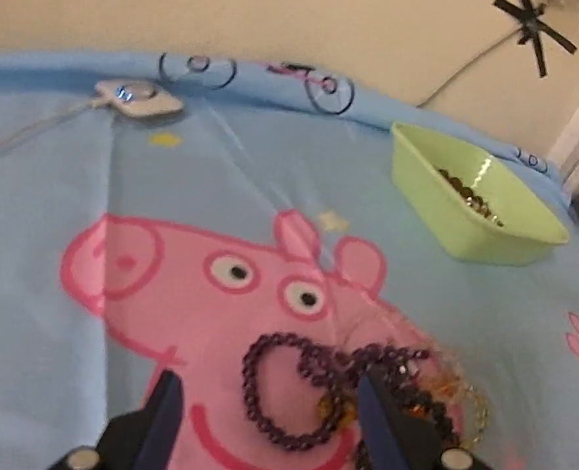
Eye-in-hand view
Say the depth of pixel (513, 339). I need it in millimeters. 278
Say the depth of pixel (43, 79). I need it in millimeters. 332
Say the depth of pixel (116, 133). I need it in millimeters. 310
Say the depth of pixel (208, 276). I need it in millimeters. 228
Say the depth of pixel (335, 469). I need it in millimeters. 163
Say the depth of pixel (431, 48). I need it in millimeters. 488
